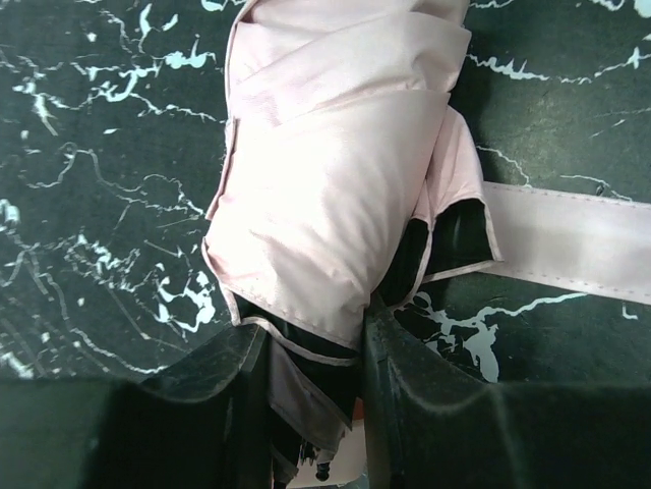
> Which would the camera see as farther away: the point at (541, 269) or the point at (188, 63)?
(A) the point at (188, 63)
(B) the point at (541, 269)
A
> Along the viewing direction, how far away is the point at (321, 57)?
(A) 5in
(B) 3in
A
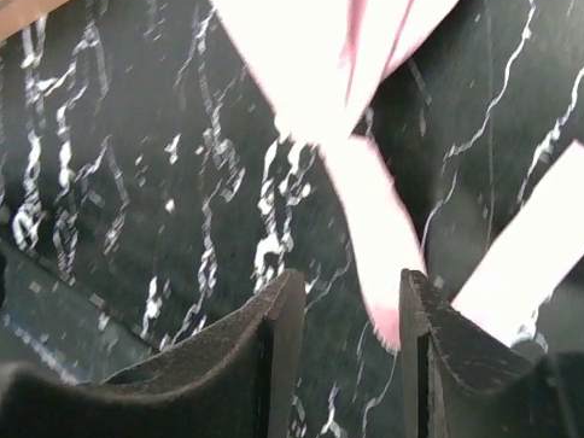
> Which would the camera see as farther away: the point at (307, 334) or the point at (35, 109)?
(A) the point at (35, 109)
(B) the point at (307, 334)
A
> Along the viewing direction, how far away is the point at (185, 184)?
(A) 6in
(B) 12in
B
